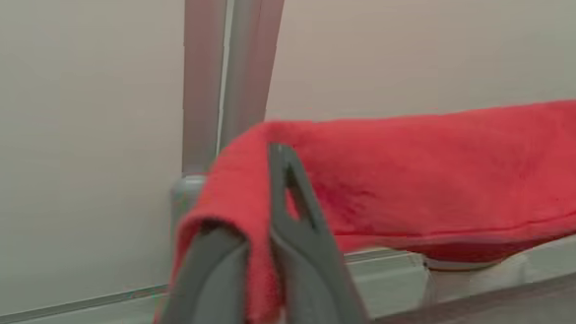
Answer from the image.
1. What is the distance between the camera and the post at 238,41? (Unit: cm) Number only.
36.2
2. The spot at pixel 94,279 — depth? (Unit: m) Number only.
0.480
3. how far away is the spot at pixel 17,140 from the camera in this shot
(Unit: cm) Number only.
35.6
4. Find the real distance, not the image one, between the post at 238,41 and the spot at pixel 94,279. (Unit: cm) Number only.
29.0
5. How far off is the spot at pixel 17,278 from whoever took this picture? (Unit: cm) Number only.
44.8
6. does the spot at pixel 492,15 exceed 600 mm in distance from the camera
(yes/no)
no
